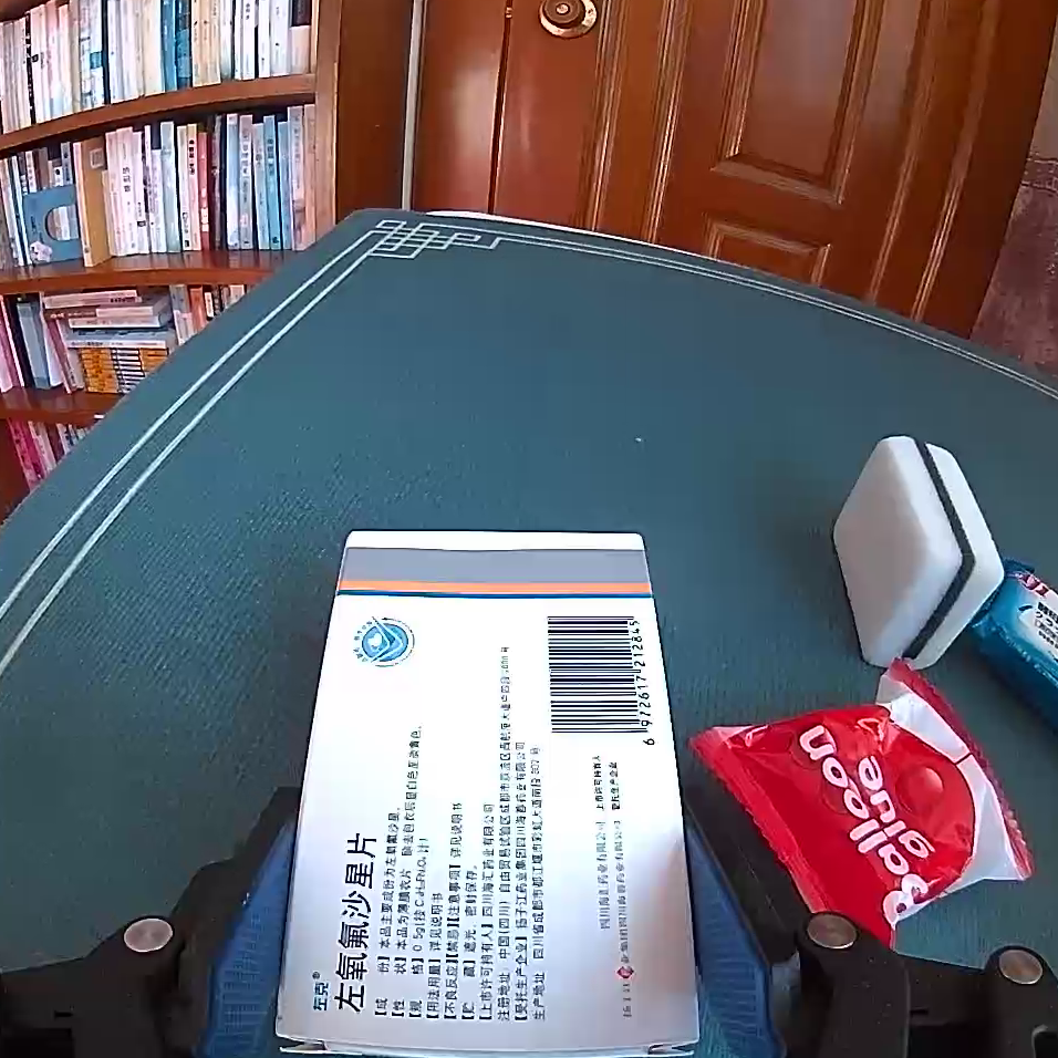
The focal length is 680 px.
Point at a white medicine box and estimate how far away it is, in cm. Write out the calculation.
Position in the image: (491, 728)
Edges: (300, 795), (681, 795)
Span in the image = 681 - 300 = 381 px
Physical span: about 6.3 cm
Distance = focal length * physical span / span in the image = 680 * 6.3 / 381 = 11.2 cm
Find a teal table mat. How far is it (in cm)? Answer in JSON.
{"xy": [491, 396], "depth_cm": 25.3}
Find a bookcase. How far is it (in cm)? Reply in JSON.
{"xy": [104, 175], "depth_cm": 71.7}
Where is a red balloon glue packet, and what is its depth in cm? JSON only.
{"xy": [868, 806], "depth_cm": 12.1}
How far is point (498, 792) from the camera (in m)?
0.11
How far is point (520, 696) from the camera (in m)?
0.12
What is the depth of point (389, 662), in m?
0.12
